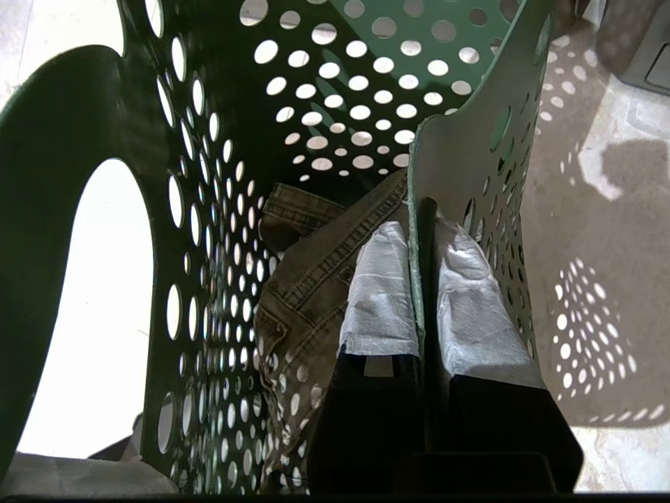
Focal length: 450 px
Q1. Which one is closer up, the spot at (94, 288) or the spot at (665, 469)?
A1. The spot at (665, 469)

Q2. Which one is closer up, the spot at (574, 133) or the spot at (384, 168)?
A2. The spot at (384, 168)

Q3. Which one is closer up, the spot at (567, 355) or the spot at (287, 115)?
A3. The spot at (287, 115)

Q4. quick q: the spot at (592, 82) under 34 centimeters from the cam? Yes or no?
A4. No

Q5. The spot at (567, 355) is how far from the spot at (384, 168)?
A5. 42 centimeters

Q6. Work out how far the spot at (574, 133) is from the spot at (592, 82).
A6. 7 centimeters

